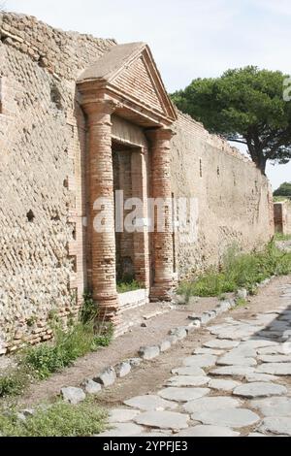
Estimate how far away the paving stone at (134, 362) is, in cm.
577.3
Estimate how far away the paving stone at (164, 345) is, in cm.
666.4
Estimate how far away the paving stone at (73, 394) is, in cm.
453.1
